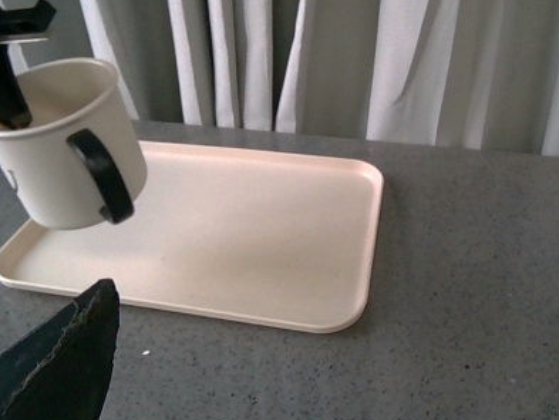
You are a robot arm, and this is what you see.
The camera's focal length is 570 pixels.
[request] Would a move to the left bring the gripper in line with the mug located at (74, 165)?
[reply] Yes.
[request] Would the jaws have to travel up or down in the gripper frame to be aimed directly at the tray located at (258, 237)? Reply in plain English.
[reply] To aim directly at the tray located at (258, 237), the end effector must shift, in its own frame, down.
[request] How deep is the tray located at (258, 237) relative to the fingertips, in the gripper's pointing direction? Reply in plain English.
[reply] To be level with the tray located at (258, 237), the gripper must still advance 32.7cm.
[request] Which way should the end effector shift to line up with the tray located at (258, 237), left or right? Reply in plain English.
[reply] Aligning the TCP with the tray located at (258, 237) requires a shift to the left.
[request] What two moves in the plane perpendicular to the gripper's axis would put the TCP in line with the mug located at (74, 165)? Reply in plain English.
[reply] To line the gripper up with the mug located at (74, 165) in its own frame, it should move 14.9cm to the left and 9.8cm down.
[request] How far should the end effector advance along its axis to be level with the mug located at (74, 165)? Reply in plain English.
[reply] Along where the gripper points, the separation between its tips and the mug located at (74, 165) is 22.1cm.
